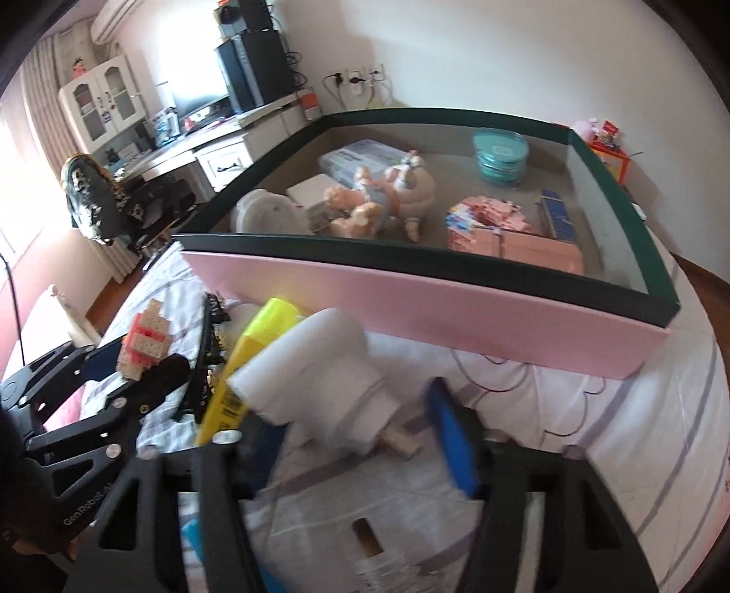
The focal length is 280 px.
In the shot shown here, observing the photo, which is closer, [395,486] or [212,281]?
[395,486]

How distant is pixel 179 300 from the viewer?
0.645 feet

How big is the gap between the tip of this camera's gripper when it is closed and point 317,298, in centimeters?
5.1

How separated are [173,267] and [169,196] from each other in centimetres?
164.5

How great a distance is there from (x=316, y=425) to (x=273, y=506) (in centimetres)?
5.3

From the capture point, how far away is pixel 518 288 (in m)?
0.088

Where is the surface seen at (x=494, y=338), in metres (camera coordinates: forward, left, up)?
(0.113, -0.059, -0.011)

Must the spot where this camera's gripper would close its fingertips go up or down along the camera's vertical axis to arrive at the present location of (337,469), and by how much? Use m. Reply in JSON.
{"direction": "down", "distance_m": 0.031}

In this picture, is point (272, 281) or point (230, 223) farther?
point (230, 223)

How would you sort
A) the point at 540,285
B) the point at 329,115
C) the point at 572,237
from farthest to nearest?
the point at 329,115 → the point at 572,237 → the point at 540,285

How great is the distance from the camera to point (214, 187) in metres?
1.031

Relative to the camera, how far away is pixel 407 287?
10.9cm

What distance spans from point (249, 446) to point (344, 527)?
0.059 metres

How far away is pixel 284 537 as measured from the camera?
0.294 feet

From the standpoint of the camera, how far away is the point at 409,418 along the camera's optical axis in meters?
0.117

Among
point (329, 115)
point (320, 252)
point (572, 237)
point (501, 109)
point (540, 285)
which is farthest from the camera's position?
point (501, 109)

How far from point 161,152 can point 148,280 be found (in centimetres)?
156.7

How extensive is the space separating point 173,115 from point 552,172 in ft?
7.175

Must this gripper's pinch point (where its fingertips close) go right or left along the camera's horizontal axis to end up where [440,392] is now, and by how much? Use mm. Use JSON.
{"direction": "right", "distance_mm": 29}

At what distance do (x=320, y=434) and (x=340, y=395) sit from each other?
0.67 inches

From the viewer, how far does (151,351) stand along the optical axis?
0.104 meters

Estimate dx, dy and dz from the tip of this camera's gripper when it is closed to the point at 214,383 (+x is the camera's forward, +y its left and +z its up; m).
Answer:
(0.012, 0.084, -0.004)

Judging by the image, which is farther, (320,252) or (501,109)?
(501,109)

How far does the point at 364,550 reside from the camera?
0.273 ft

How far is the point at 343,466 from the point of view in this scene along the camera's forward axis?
0.109 m

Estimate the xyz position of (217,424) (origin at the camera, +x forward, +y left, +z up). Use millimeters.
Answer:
(119, 71, -56)

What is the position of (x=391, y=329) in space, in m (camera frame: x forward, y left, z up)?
(0.139, -0.016, -0.008)
